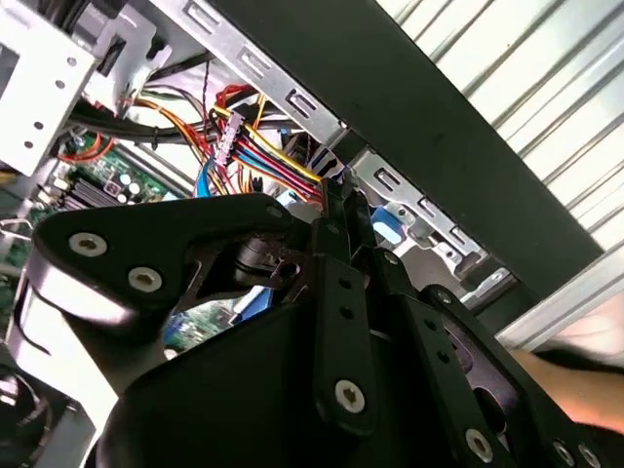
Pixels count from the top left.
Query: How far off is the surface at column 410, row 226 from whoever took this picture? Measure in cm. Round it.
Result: about 19 cm
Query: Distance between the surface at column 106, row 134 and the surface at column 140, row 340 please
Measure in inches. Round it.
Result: about 8 in
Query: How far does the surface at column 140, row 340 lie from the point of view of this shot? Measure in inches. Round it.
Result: about 3 in
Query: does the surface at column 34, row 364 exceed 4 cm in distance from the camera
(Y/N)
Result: Y
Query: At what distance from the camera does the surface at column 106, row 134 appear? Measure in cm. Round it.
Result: about 23 cm
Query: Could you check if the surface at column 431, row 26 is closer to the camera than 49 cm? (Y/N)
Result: Y
